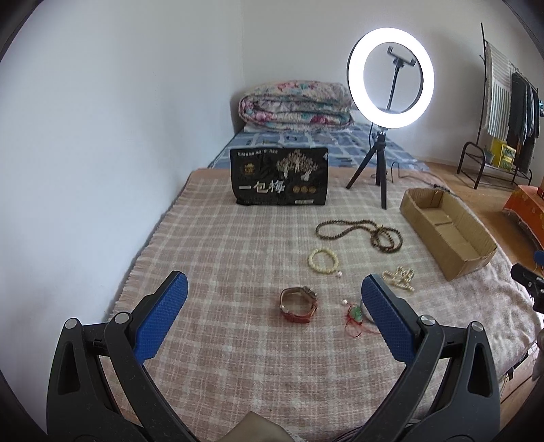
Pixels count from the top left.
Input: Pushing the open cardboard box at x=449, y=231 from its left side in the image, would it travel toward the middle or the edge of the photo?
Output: The edge
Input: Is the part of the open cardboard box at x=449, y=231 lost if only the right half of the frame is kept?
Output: No
